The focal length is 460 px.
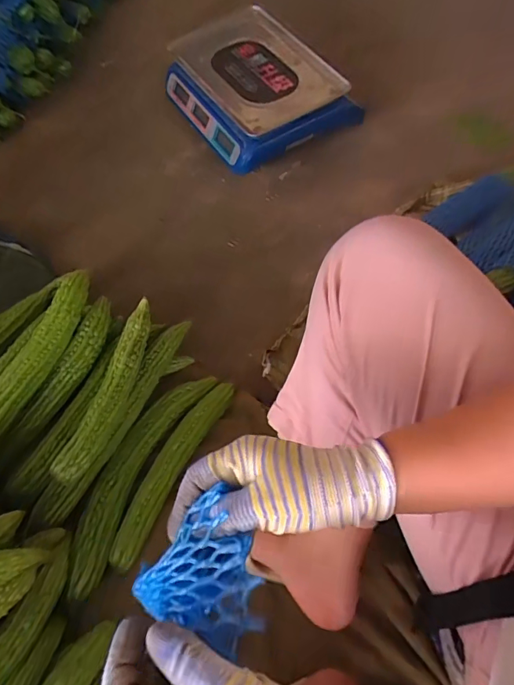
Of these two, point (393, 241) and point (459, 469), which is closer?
point (459, 469)

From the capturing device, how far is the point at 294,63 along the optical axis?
0.842 metres

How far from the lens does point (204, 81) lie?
82.3 centimetres

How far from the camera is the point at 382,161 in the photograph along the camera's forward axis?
1067mm

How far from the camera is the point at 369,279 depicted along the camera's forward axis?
40.7 cm

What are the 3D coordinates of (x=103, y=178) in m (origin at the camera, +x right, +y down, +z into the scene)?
(-0.316, -0.337, 0.924)

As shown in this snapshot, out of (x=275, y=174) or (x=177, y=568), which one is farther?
(x=275, y=174)

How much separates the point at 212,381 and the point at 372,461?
435 millimetres

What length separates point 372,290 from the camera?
407 millimetres

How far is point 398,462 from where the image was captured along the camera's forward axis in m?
0.300

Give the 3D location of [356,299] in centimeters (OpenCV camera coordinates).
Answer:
(8.9, -3.9, 41.4)

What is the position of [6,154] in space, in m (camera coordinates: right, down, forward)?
(-0.503, -0.379, 0.896)

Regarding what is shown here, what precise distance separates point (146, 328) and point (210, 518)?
15.66 inches

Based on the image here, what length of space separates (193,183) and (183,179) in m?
0.023

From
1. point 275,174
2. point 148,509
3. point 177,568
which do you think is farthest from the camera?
point 275,174

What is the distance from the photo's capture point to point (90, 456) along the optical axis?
0.590 meters

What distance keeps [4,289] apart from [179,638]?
743 millimetres

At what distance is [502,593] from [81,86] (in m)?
1.128

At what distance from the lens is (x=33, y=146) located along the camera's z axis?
0.912 m

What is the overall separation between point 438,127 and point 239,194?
52.1 cm

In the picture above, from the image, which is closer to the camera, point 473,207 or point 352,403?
point 352,403

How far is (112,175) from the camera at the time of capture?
0.925m

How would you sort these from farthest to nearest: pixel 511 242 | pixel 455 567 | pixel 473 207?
1. pixel 473 207
2. pixel 511 242
3. pixel 455 567
